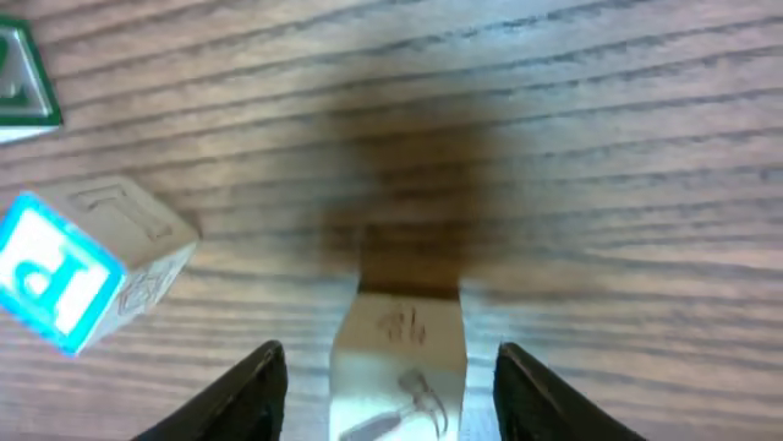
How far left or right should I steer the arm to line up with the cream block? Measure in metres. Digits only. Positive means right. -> +0.003
